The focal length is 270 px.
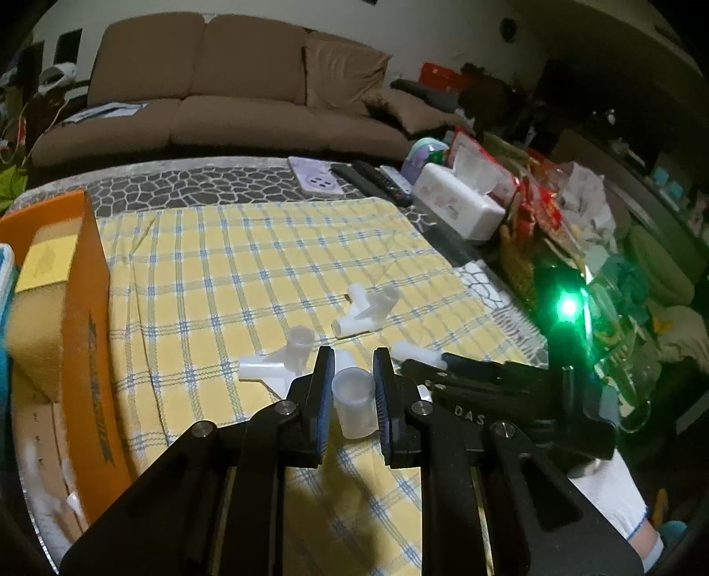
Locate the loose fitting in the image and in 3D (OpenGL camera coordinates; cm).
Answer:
(283, 359), at (-4.9, -5.3, -18.6)

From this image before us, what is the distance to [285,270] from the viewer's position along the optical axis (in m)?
0.28

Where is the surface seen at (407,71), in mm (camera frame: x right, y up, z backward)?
(423, 1623, -1578)

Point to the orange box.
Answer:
[84,319]

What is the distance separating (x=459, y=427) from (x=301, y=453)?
4.6 cm

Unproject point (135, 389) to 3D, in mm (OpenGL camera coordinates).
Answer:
(-151, -72, -136)

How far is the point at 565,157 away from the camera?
4.096 ft

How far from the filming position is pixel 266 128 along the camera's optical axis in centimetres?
81.7

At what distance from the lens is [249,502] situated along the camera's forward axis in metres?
0.04

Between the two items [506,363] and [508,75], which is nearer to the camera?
[506,363]

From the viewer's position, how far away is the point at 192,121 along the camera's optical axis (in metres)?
0.68

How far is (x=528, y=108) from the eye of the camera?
6.362ft

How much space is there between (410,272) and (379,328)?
11.4 centimetres

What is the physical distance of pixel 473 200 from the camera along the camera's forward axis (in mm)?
421

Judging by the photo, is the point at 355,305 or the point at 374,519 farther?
the point at 355,305

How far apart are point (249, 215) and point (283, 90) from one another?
1257 mm

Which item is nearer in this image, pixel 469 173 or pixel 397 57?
pixel 469 173

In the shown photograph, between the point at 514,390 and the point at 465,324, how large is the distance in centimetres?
17.0

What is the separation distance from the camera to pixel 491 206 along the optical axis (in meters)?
0.43
